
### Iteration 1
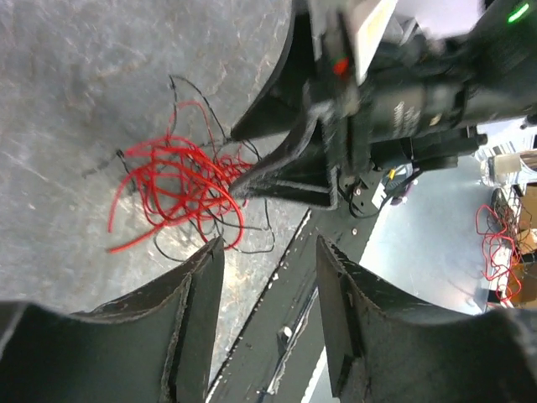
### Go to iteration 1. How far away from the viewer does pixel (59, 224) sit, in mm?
252 mm.

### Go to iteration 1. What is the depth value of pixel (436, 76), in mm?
184 mm.


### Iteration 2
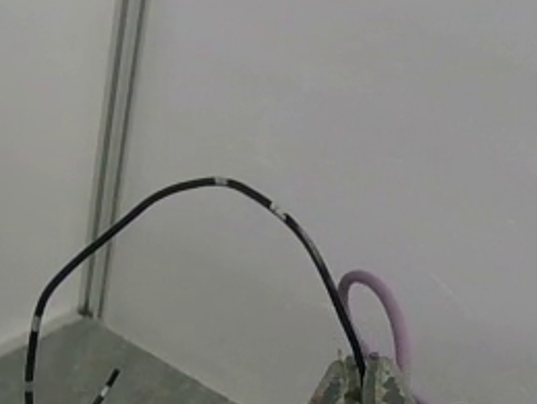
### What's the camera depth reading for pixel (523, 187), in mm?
818 mm.

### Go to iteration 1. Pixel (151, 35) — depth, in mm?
307 mm.

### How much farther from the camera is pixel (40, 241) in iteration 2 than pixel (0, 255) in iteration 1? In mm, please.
849 mm.

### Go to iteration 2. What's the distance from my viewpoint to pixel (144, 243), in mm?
1135 mm.

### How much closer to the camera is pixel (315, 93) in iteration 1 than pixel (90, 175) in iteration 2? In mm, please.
950 mm.

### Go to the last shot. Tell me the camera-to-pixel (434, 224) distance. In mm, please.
887 mm.

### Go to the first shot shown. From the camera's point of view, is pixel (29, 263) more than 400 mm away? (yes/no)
No.

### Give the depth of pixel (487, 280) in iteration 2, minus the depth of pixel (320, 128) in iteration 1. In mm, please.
681 mm.

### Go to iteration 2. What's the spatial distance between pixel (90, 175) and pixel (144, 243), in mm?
114 mm.

